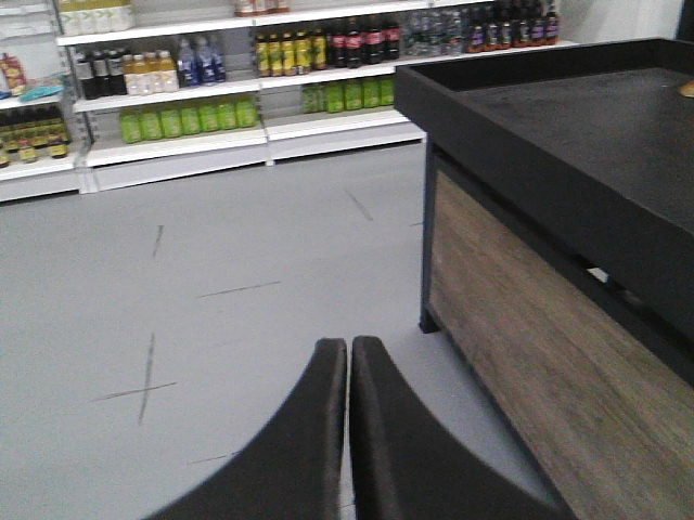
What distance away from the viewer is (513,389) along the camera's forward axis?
1.081m

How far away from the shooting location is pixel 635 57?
1386mm

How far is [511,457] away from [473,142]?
713 millimetres

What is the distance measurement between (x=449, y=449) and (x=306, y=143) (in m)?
2.900

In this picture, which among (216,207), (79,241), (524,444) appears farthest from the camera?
(216,207)

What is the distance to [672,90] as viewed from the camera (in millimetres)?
1191

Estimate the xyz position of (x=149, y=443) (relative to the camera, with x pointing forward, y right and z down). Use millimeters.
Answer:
(1316, -474, 488)

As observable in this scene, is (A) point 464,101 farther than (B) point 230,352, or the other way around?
(B) point 230,352

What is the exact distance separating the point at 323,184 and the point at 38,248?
4.143 feet

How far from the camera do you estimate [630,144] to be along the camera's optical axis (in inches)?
36.16

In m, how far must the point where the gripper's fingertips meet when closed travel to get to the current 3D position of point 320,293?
1.689

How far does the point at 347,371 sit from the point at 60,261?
2.328 metres

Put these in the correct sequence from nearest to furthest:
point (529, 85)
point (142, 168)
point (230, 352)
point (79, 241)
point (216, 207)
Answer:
point (529, 85), point (230, 352), point (79, 241), point (216, 207), point (142, 168)

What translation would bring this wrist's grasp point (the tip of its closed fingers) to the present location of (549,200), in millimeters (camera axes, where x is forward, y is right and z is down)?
(609, 277, -88)

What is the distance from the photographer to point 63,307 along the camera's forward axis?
185.0cm

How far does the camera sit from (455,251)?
1.256m

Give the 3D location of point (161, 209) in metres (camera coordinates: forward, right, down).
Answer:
(2.505, -0.852, -0.157)

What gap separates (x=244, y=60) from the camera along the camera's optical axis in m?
3.037

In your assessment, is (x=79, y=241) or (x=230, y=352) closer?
(x=230, y=352)

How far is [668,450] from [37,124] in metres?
3.036

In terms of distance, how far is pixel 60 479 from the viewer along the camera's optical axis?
124.0 cm

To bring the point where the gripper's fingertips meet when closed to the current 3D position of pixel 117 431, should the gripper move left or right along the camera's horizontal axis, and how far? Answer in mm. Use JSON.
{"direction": "left", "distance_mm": 566}

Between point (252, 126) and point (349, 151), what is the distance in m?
0.562

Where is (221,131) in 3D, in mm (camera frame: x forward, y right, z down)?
(2962, -675, -617)

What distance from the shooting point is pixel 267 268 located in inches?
77.48

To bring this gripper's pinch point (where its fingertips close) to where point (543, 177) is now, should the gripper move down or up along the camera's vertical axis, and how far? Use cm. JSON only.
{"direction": "up", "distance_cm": 12.0}

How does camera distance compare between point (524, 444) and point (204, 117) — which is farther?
point (204, 117)
